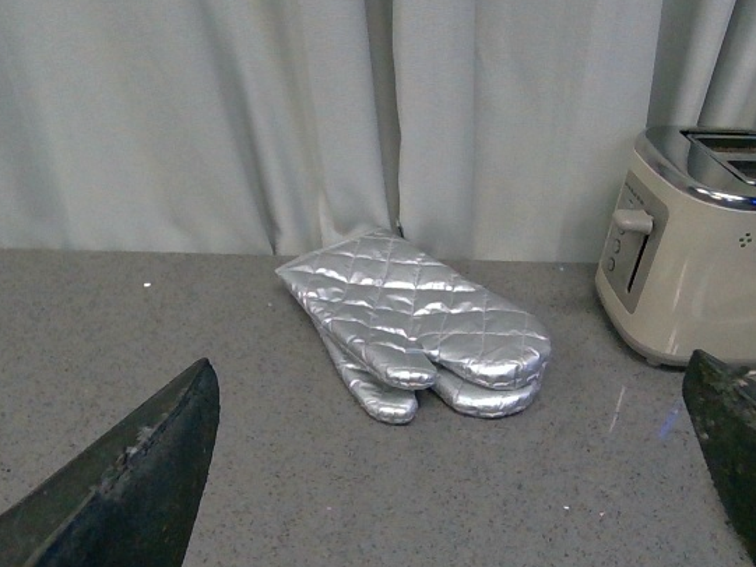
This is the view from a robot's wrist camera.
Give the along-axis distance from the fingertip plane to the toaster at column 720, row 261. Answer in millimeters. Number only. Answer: 308
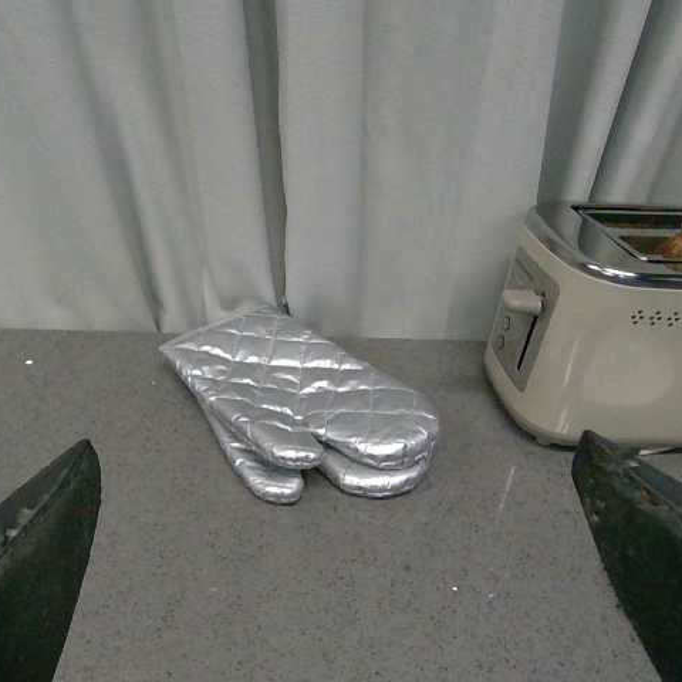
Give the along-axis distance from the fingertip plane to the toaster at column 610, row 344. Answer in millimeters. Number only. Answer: 308
